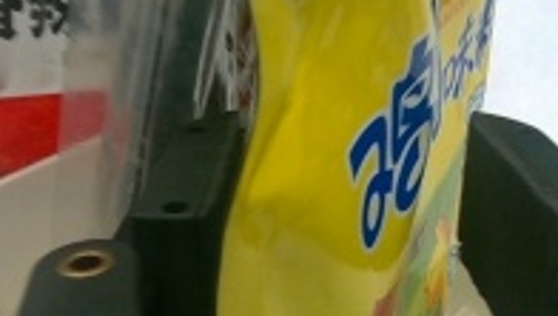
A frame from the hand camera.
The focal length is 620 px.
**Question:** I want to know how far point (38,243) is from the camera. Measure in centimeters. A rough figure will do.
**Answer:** Roughly 23 centimeters

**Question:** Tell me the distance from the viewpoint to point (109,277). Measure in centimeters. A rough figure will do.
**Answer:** Roughly 7 centimeters

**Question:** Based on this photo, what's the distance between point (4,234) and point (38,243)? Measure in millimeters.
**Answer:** Roughly 14 millimeters

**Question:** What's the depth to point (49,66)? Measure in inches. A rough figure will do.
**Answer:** Roughly 9 inches

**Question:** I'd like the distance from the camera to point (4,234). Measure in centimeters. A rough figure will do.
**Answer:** Roughly 22 centimeters

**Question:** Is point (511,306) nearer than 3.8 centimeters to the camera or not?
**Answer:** No

